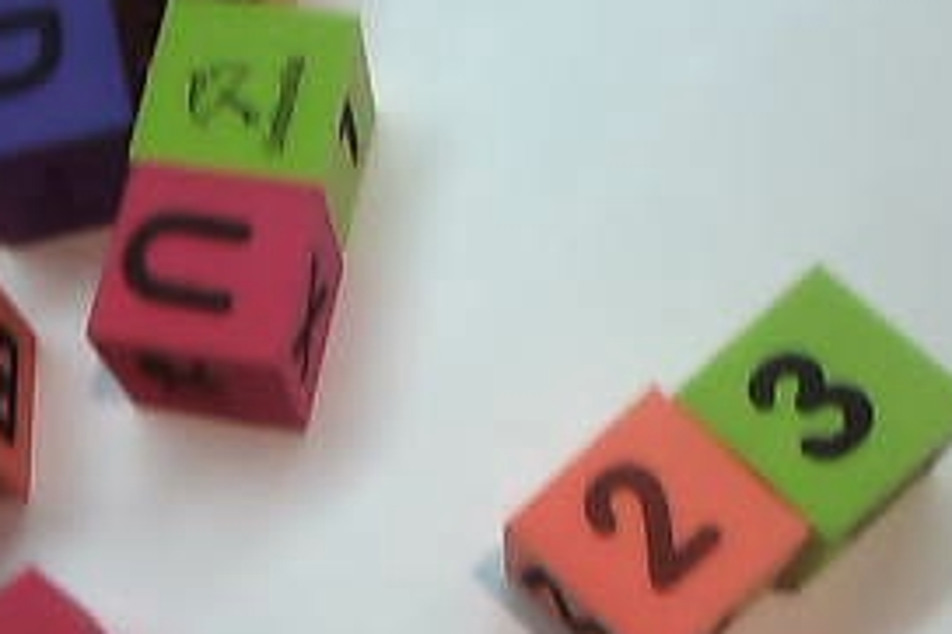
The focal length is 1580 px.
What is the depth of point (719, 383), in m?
0.37
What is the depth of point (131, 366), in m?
0.41
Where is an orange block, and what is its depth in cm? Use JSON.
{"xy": [656, 537], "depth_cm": 36.3}
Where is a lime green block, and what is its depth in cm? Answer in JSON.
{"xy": [260, 85], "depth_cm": 40.7}
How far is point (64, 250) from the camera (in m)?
0.46
